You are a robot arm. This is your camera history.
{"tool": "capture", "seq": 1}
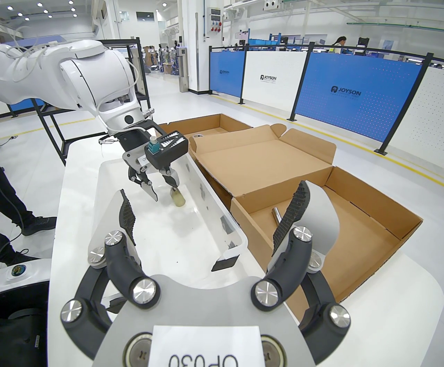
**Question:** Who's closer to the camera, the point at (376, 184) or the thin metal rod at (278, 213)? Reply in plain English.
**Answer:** the thin metal rod at (278, 213)

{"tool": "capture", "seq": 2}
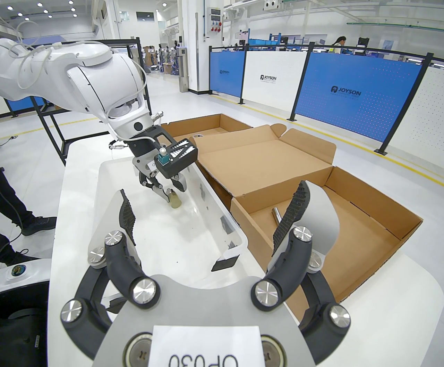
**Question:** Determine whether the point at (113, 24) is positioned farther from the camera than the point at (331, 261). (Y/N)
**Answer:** Y.

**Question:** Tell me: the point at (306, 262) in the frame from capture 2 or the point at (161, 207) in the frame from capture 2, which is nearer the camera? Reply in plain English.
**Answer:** Pretty sure it's the point at (306, 262) in the frame from capture 2.

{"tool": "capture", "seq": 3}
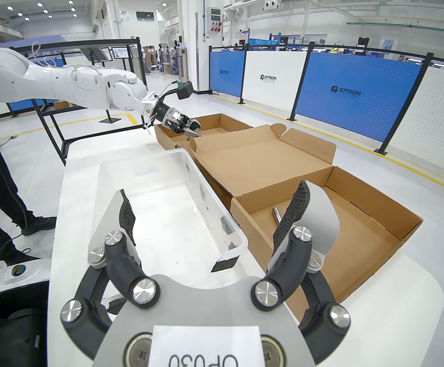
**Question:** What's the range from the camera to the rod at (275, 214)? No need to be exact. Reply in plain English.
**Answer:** Somewhere near 37 cm.

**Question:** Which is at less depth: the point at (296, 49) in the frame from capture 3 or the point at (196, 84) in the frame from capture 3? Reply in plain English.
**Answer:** The point at (296, 49) in the frame from capture 3 is nearer.

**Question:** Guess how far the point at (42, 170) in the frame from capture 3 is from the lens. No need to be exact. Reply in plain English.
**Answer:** About 165 cm from the camera.

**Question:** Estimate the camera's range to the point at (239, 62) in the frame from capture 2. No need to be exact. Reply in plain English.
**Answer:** 342 cm or so.

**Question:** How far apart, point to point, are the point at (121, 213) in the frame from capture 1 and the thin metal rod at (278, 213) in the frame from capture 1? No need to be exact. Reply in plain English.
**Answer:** Approximately 34 cm.

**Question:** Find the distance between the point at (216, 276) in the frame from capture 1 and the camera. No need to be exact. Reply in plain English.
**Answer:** About 28 cm from the camera.

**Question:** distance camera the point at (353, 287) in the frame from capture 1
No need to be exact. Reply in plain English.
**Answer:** 25 cm, roughly.

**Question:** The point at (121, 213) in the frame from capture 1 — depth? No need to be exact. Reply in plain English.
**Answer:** Maybe 10 cm.

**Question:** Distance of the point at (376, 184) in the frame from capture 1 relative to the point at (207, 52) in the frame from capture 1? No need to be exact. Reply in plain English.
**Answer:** It comes to 436 cm.

